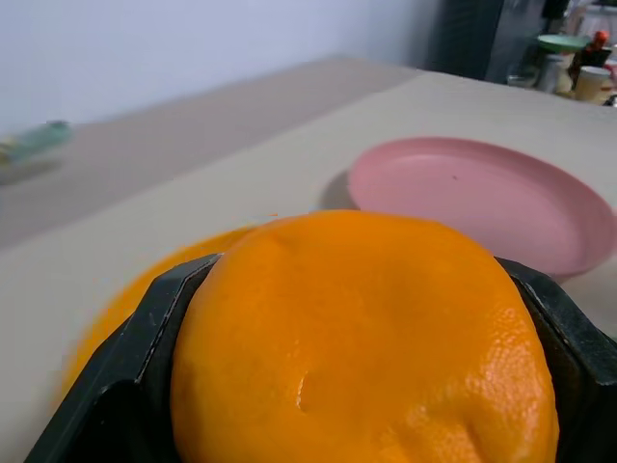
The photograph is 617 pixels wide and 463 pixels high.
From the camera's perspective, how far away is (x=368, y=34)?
0.848m

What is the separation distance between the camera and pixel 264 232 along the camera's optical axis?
0.074 meters

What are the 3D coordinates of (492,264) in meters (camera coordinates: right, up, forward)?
(0.034, -0.006, 0.069)

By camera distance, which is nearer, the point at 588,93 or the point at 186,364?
the point at 186,364

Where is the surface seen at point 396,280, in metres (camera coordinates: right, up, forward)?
(0.015, -0.008, 0.064)

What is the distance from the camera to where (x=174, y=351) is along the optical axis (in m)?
0.063

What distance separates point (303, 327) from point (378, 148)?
31.3 centimetres

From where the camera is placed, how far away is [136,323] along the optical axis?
0.064 metres

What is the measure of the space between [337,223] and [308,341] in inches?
1.02

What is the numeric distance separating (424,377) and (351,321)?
0.014 metres

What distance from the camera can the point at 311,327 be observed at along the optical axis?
60 millimetres

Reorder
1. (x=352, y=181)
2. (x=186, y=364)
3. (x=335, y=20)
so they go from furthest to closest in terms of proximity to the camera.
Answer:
(x=335, y=20) > (x=352, y=181) > (x=186, y=364)

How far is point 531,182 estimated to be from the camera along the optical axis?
334 millimetres

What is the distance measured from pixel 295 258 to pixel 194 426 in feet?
0.101

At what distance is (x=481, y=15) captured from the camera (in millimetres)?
879

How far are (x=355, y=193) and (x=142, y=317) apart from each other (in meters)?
0.245

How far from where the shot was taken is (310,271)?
6.6 cm

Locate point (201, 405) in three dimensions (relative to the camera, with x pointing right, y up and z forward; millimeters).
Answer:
(-16, -25, 55)

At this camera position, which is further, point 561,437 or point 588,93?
point 588,93

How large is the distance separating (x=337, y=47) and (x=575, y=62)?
28.28 inches

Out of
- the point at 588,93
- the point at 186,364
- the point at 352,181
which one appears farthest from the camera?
the point at 588,93

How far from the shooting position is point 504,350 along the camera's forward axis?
5.8 centimetres

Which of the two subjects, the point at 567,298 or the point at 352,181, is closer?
the point at 567,298
